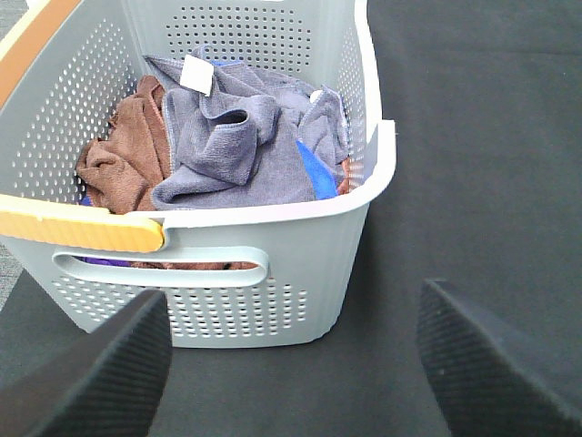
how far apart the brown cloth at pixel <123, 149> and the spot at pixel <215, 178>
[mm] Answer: 105 millimetres.
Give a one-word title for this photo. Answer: Laundry
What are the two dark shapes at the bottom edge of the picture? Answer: Your gripper's fingers
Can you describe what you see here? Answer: A pale perforated plastic basket with an orange strip on its rim holds crumpled grey-blue and brown cloths on a dark surface, with two dark gripper fingers at the bottom edge.
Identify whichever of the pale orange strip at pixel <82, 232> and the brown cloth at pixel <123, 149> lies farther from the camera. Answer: The brown cloth.
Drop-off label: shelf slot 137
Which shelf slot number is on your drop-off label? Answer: Slot 137
